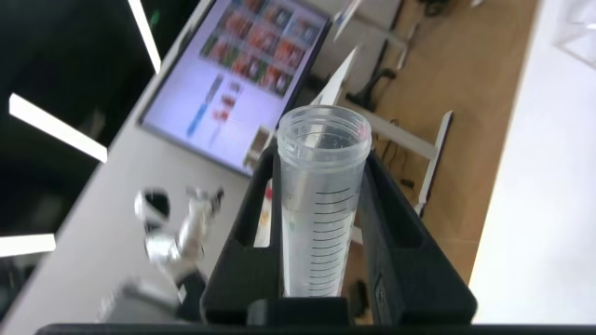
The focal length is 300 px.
> distance from camera to point (30,205)? Reply in plain English.
Estimated at 12.0 feet.
> Compute the depth of point (406,28) in camera coordinates. Reply in plain English.
11.0 feet or so.
> Tell me how far it is between point (406,28) and point (200,126). Reply in plain English.
The distance is about 8.2 feet.
> How far does the camera sit from point (160,197)? Reply in plain English.
Around 5.9 feet.
